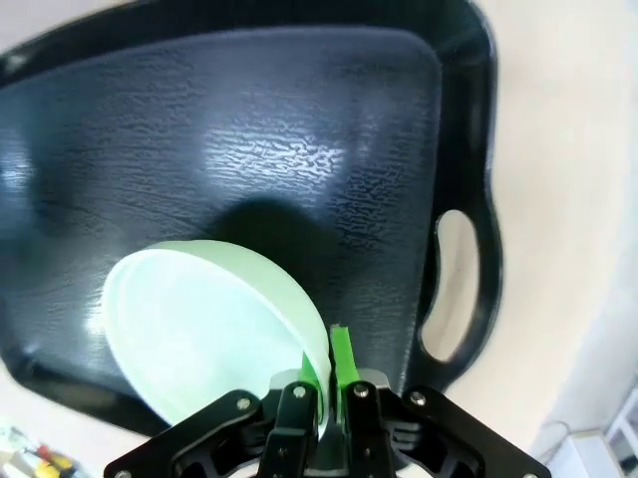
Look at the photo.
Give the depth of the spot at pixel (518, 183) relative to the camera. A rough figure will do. Approximately 17 cm.
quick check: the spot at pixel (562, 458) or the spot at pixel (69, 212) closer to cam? The spot at pixel (69, 212) is nearer the lens.
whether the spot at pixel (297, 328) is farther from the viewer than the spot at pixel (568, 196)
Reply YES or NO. NO.
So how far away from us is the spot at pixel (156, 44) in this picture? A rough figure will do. Depth: 15 cm.
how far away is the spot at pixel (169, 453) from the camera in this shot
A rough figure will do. 8 cm, roughly.
